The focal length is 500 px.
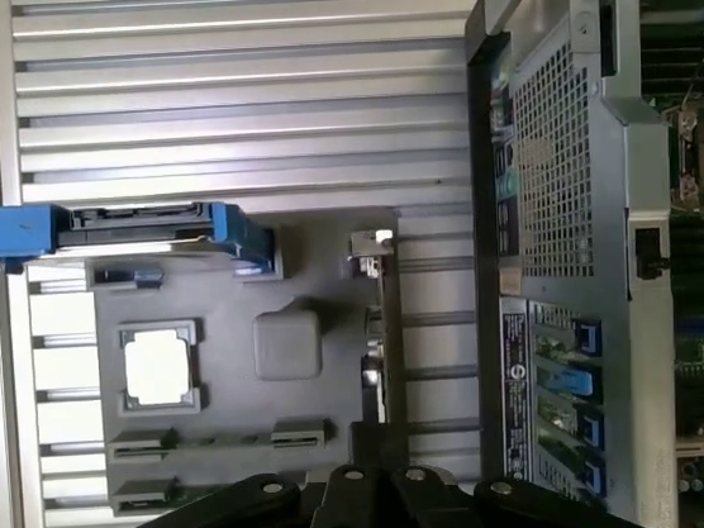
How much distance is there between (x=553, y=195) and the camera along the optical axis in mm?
259

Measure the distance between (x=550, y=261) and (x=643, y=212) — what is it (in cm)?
7.4

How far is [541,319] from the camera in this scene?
0.33m

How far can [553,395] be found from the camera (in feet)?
1.01

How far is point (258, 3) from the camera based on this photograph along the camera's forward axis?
1.209 ft

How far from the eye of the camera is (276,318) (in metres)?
0.21

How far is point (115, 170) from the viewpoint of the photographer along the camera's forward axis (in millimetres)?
360

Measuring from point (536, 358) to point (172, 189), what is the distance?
281mm

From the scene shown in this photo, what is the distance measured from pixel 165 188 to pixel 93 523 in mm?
254

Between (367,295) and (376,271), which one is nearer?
(376,271)

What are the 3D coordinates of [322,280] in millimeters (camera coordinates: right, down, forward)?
(-21, 12, 352)

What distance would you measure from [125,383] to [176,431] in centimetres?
4.9

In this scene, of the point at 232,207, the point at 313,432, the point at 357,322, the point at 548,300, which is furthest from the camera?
the point at 357,322

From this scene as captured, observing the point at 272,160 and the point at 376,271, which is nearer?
the point at 376,271

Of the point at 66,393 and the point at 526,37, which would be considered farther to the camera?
the point at 66,393

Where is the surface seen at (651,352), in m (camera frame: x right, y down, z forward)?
(0.115, 0.034, 0.193)

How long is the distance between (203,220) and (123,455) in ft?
0.68

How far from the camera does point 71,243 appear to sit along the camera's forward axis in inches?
7.89

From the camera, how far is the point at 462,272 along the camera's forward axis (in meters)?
0.37

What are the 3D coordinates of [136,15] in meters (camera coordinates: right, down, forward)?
(-0.158, -0.182, 0.365)

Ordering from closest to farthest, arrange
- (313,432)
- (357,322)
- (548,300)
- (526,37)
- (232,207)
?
(232,207) < (548,300) < (526,37) < (313,432) < (357,322)

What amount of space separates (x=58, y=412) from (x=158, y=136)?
21.5 centimetres

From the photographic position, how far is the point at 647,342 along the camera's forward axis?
0.19 m
